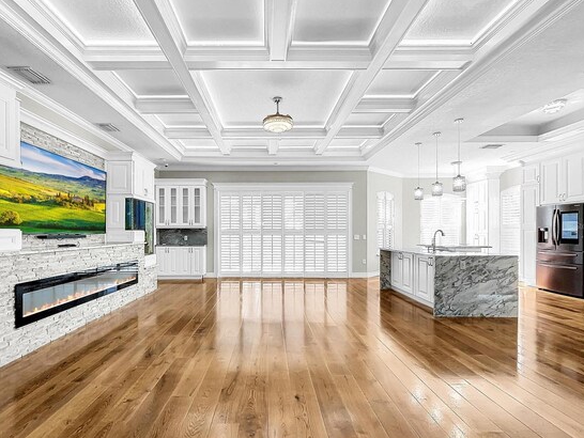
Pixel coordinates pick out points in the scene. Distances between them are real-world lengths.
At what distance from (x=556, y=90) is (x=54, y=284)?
6.22m

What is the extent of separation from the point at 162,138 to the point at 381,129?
12.9 ft

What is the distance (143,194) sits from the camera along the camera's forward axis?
6513 millimetres

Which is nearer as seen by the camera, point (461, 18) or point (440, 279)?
point (461, 18)

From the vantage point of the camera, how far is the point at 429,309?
543cm

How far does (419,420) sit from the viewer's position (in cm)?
224

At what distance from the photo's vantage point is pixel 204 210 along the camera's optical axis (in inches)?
328

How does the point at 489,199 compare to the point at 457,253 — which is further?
the point at 489,199

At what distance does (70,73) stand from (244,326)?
3362mm

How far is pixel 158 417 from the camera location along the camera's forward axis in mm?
2179

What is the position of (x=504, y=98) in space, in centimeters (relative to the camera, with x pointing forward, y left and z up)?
(438, -256, 146)

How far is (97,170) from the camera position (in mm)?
5605

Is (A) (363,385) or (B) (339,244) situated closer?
(A) (363,385)

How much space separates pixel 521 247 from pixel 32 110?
30.2 ft

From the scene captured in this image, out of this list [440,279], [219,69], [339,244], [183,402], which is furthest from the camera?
[339,244]

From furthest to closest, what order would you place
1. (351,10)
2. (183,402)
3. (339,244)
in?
1. (339,244)
2. (351,10)
3. (183,402)

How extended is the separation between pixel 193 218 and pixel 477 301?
6130 mm

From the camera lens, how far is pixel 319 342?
3738 millimetres

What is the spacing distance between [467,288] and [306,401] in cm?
353

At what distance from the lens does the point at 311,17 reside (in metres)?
3.08

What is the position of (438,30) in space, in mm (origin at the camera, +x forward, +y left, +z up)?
(3340, -1351, 1756)

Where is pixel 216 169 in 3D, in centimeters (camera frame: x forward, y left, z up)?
(853, 189, 123)

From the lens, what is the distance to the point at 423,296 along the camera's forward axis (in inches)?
216
